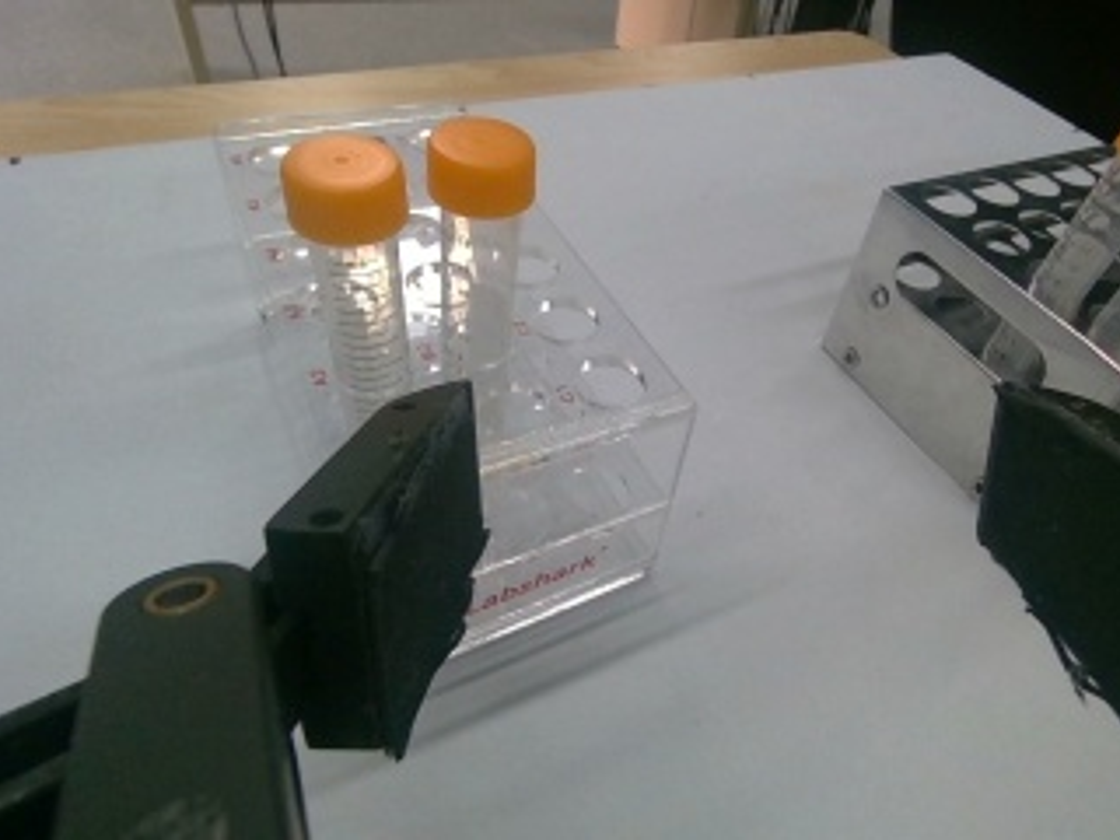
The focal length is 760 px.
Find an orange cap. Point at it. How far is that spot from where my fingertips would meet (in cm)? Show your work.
Where the fingertips would meet: at (723, 463), depth ~ 11.2 cm
Orange cap: at (341, 173), depth ~ 13.0 cm
Forward = object depth - fingertip depth = 13.0 - 11.2 = 1.8 cm
Right of the fingertips ~ -6.4 cm
Down from the fingertips ~ -4.9 cm
Distance = sqrt(forward**2 + right**2 + down**2) = sqrt(1.8**2 + (-6.4)**2 + (-4.9)**2) = 8.3 cm
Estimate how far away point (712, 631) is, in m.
0.214
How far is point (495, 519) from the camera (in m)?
0.176
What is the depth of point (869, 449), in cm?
27.4
